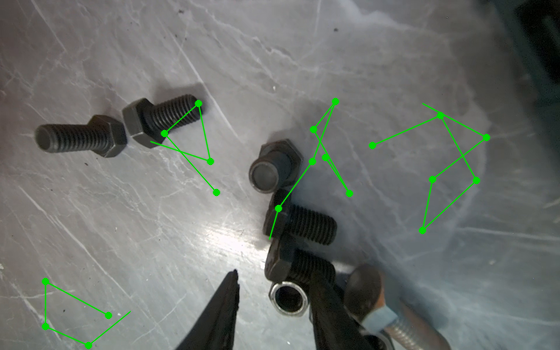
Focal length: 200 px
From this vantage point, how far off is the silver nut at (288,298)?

4.3 in

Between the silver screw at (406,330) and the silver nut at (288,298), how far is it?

2.2 in

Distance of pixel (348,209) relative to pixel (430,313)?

2.6 in

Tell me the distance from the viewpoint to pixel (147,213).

5.2 in

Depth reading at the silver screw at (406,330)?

3.3 in

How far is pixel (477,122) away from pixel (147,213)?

7.2 in

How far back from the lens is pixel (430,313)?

4.0 in

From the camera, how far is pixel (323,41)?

3.6 in

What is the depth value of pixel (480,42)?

3.1 in

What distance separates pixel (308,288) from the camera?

4.0 in

